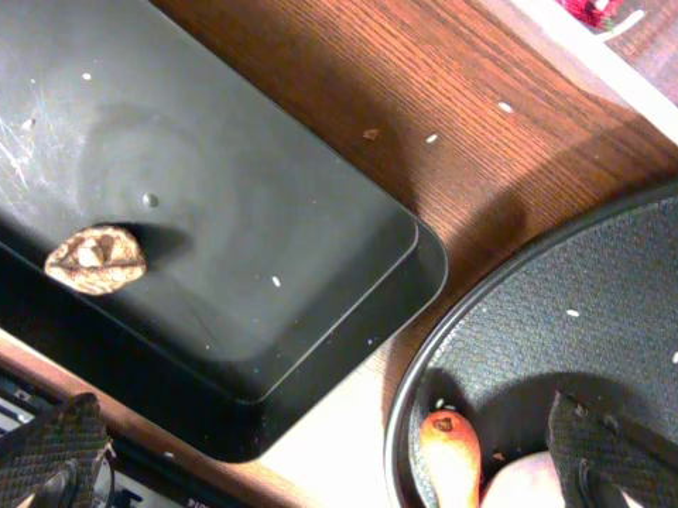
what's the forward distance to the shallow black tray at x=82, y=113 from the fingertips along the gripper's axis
Estimated 6 inches.
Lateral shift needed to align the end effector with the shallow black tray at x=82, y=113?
5 inches to the left.
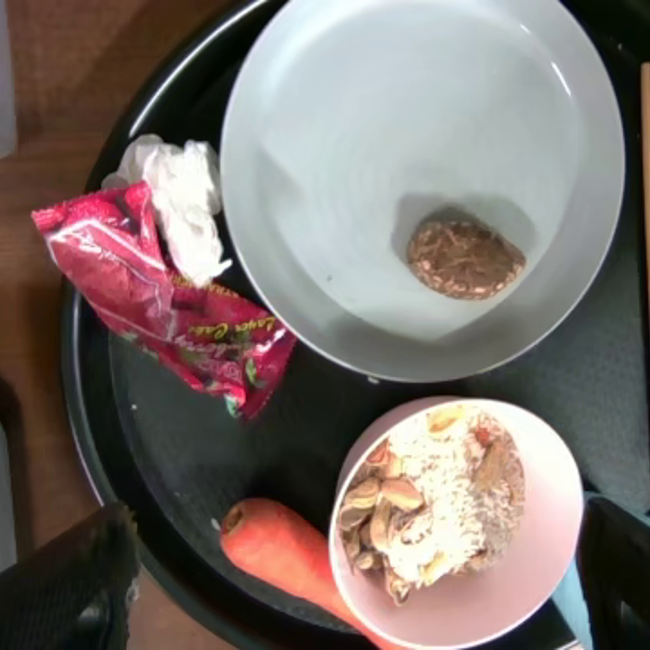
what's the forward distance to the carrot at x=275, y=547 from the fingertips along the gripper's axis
Estimated 5 inches.
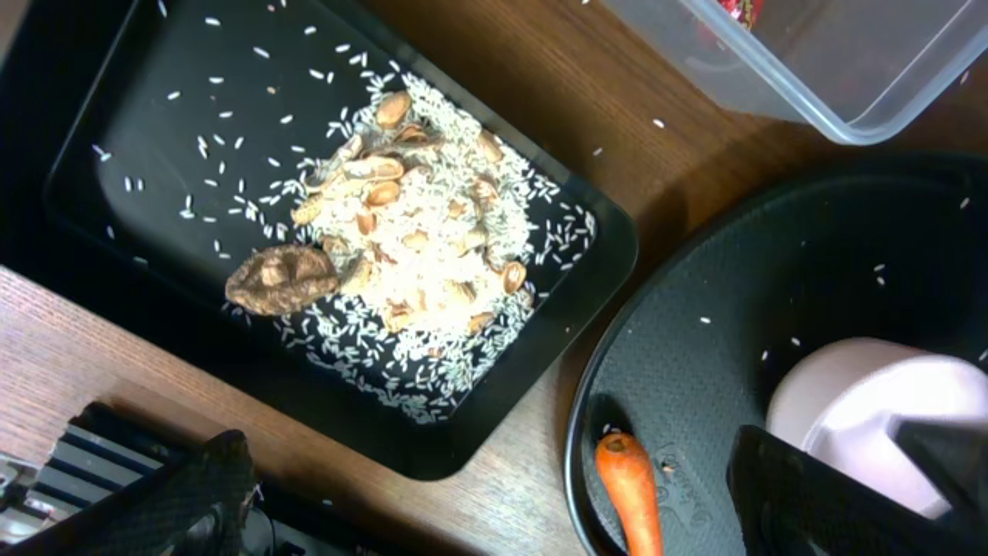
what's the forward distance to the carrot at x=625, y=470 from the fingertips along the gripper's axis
Estimated 6 inches.
